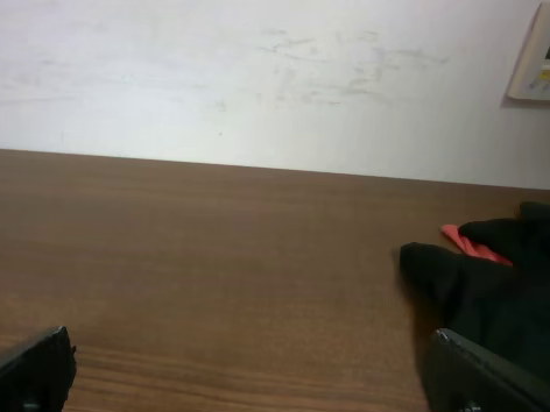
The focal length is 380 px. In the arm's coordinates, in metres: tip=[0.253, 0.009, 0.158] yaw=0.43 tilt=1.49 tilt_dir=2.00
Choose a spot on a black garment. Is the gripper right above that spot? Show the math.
Black garment: pixel (537, 309)
Spot straight below the gripper: below the picture
Gap right in the picture ≈ 0.251 m
Gap up in the picture ≈ 0.172 m
Picture right, in the arm's axes = (cos(yaw), sin(yaw)) = (cos(0.43), sin(0.43)) = (0.909, 0.417)
Picture up, in the arm's axes = (-sin(yaw), cos(yaw)) = (-0.417, 0.909)
Move = gap right × picture right + gap up × picture up = 0.251 × (0.909, 0.417) + 0.172 × (-0.417, 0.909) = (0.156, 0.261) m
Goal = tip + move = (0.253, 0.009) + (0.156, 0.261) = (0.409, 0.270) m
Distance to move = √(0.156² + 0.261²) = 0.304 m
Lined up (within 0.02 m)? 0.304 ≥ 0.02, so no
